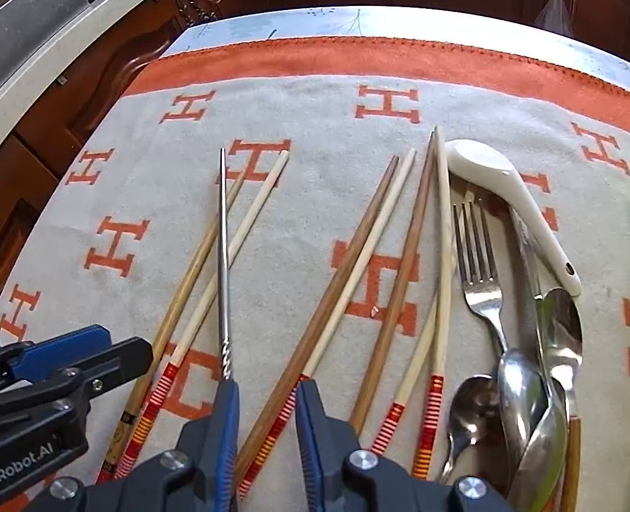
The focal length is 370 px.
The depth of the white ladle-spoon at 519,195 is 17.7 cm.
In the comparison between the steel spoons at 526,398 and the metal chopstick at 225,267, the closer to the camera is the steel spoons.
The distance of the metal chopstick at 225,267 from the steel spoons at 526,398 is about 16.5 cm.
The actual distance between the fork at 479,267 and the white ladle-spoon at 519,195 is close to 4.9 cm.
